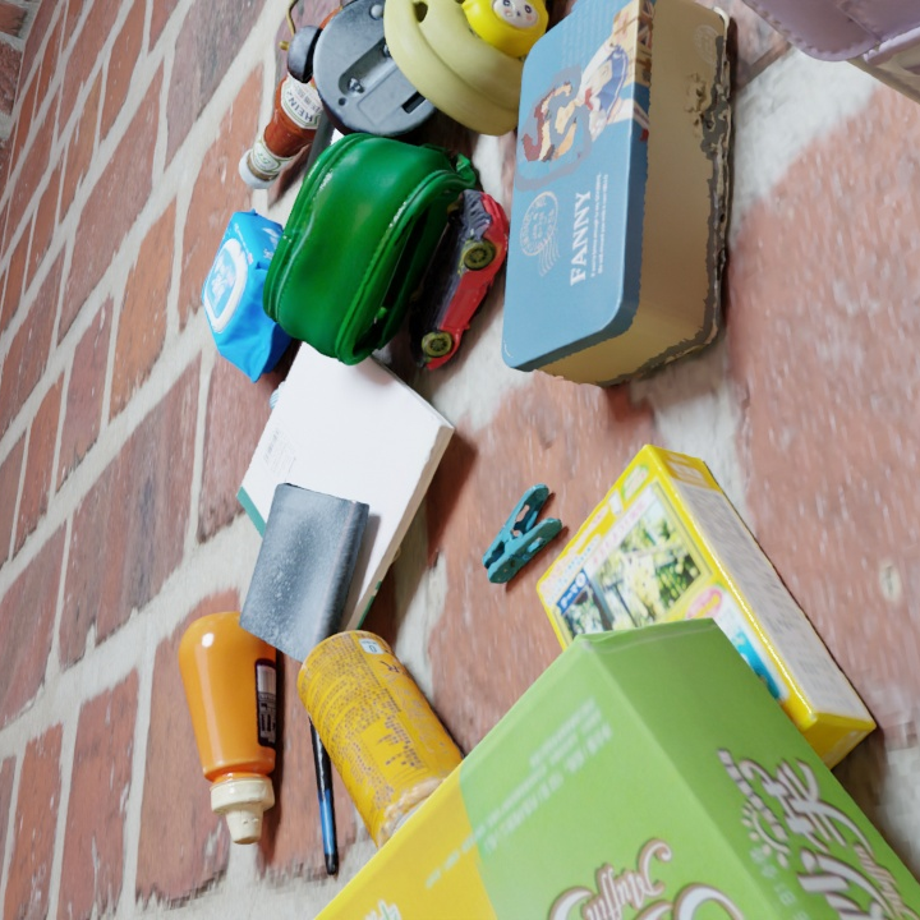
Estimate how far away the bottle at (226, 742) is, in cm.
77.7
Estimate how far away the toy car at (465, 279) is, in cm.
66.1
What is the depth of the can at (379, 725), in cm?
58.8
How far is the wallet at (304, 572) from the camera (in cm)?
70.3
